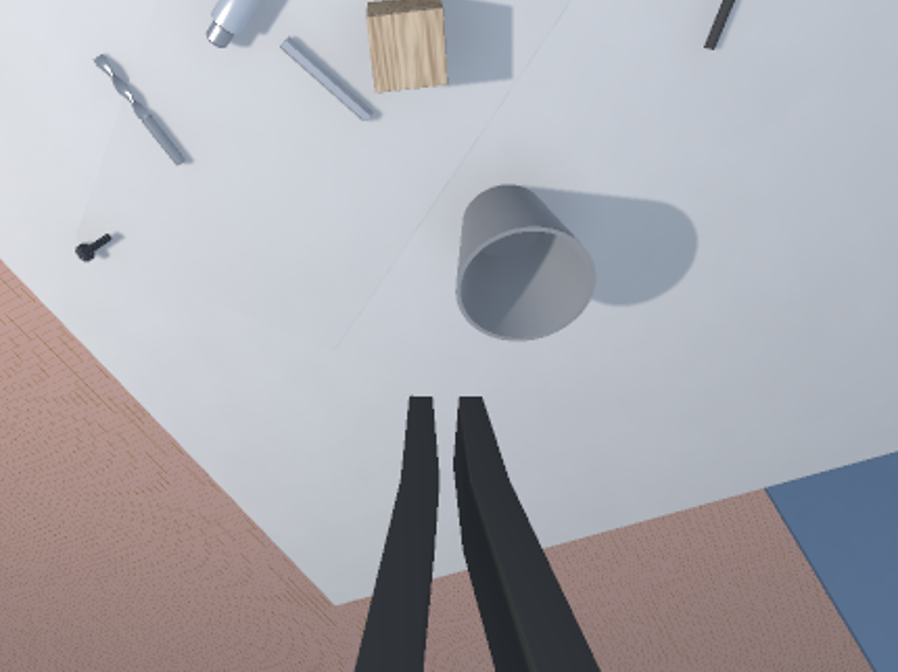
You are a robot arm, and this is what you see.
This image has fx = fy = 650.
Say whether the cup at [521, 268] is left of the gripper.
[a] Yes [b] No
b
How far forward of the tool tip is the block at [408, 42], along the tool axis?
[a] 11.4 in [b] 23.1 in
a
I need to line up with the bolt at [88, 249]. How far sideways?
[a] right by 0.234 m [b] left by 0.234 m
b
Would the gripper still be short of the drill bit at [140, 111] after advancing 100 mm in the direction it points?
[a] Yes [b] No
a
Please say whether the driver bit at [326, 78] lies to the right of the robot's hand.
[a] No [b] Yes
a
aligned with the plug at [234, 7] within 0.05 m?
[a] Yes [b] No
b
